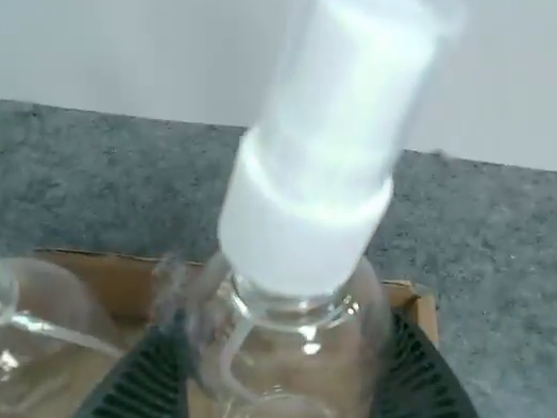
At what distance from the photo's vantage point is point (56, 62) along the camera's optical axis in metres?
0.27

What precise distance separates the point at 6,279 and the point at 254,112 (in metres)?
0.19

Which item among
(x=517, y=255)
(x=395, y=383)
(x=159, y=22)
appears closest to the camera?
(x=395, y=383)

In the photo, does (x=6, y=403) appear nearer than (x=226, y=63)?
Yes

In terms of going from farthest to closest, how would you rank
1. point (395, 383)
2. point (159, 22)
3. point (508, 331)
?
point (159, 22), point (508, 331), point (395, 383)

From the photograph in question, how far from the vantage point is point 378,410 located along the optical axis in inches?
3.64

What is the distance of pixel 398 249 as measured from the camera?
22.2 centimetres

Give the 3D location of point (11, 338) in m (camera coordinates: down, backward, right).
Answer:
(0.027, -0.101, -0.055)

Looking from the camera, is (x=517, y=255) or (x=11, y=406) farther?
(x=517, y=255)

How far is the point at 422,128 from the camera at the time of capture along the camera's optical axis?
250mm

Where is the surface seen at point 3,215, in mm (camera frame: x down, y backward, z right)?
(3, -247, -137)

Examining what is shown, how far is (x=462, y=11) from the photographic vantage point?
19.9 cm

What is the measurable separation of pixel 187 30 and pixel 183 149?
63mm

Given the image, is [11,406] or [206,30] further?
[206,30]

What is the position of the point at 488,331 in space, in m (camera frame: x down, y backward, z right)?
(0.051, -0.195, 0.088)

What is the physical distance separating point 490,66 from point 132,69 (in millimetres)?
181

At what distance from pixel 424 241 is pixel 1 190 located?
21.6 centimetres

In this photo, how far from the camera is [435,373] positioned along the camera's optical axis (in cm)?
9.4

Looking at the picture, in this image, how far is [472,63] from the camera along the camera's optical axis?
0.22 metres

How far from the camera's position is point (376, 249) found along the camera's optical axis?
0.22m

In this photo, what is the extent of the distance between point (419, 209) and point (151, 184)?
13.8cm

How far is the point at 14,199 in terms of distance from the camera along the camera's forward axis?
0.25 metres

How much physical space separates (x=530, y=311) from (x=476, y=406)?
5.1 cm
